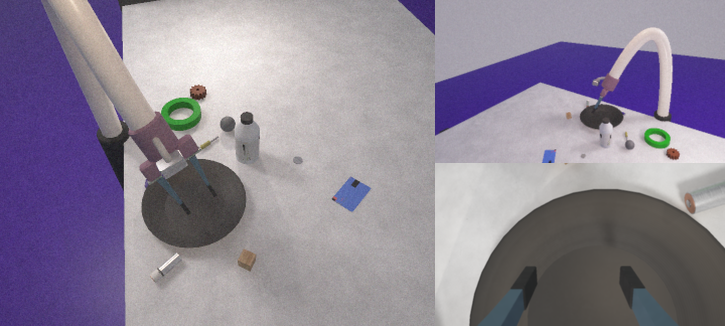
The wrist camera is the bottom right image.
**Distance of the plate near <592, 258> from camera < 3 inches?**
nope

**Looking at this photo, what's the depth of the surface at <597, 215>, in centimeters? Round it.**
That's 19 centimeters.

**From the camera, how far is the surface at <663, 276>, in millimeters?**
The camera is 174 millimeters from the surface at <663, 276>.

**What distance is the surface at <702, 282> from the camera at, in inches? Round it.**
The depth is 6 inches.

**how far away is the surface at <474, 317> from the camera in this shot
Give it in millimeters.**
Somewhere near 194 millimeters.

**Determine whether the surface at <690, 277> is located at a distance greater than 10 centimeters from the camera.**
yep

